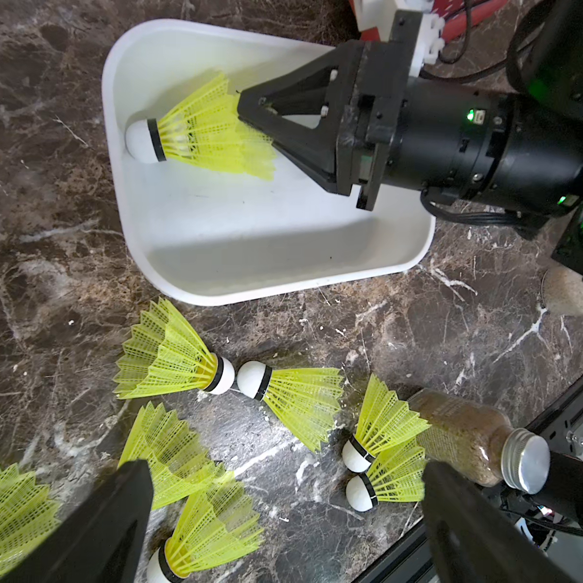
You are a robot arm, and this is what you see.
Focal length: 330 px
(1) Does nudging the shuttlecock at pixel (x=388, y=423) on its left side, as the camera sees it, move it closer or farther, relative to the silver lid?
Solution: closer
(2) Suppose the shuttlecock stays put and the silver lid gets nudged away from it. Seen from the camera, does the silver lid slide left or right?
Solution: right
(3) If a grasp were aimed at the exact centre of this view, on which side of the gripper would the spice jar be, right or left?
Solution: right
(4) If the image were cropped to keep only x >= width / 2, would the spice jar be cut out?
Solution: no
